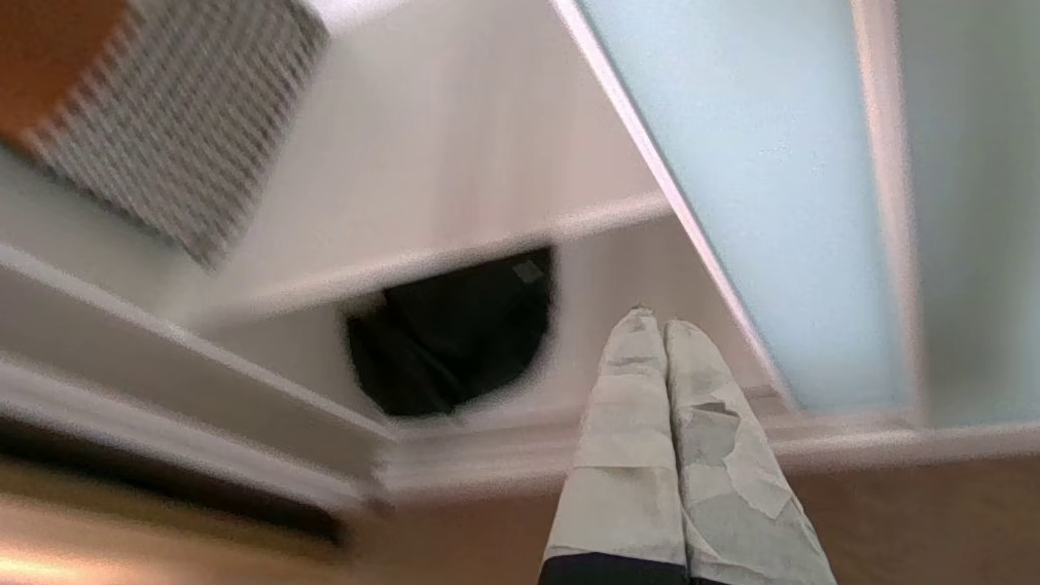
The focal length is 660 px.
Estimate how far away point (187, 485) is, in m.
1.05
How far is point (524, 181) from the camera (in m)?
0.68
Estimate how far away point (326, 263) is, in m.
0.77
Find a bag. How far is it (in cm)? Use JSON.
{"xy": [451, 340], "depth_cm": 111.7}
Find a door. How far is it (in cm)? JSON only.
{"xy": [760, 185], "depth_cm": 49.0}
